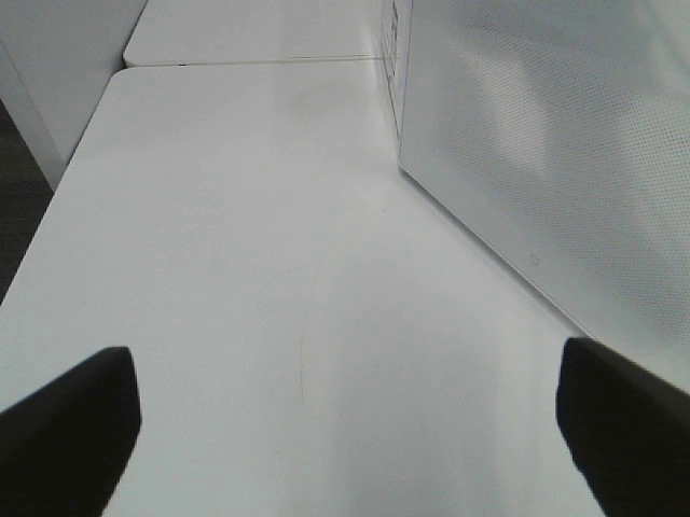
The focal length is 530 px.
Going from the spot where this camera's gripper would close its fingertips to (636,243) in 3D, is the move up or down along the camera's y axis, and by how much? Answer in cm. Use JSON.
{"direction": "up", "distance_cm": 2.6}

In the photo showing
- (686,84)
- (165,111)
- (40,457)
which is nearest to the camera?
(40,457)

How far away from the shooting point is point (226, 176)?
554mm

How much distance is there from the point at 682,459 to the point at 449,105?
0.39m

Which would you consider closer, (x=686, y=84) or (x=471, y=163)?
(x=686, y=84)

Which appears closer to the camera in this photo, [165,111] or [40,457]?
[40,457]

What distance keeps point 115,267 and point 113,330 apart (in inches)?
2.66

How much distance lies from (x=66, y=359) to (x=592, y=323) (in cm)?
39.9

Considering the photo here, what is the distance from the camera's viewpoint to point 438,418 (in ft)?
1.21

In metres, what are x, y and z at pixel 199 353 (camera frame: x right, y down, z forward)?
(-0.110, 0.091, 0.409)

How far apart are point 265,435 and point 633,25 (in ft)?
1.08

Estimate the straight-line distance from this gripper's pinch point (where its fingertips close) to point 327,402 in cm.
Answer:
27.3

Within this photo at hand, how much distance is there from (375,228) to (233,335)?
0.16 m

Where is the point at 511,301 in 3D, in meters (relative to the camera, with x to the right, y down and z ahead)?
(0.138, 0.054, 0.437)

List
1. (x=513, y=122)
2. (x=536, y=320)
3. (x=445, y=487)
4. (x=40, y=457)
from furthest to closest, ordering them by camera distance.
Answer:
1. (x=536, y=320)
2. (x=513, y=122)
3. (x=445, y=487)
4. (x=40, y=457)

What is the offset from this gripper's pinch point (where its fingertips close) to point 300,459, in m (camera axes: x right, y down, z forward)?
(-0.028, 0.116, 0.232)

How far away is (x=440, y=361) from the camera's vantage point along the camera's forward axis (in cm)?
40.0

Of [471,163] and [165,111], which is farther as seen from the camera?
[165,111]

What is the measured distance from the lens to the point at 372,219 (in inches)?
19.90

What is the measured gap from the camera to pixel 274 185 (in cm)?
54.2

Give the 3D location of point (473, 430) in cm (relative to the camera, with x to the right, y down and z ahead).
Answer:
(8.9, 13.3, 36.4)

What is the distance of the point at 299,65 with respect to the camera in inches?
27.73

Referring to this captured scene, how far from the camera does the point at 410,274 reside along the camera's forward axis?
458 mm

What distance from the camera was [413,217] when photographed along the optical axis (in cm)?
50.6

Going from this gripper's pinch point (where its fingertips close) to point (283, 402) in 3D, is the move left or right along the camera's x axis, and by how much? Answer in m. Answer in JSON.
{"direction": "left", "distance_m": 0.043}

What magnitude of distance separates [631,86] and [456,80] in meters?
0.15

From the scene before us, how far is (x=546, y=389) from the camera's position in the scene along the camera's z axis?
1.257 feet
